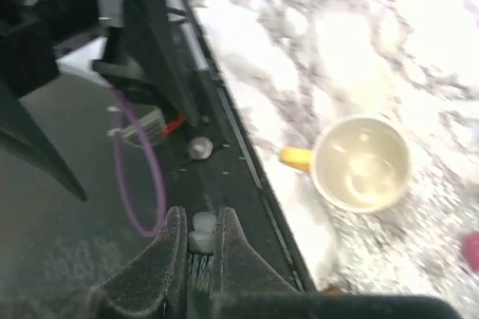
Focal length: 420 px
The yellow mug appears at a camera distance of 17.3 in.
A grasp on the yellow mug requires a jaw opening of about 3.2 in.
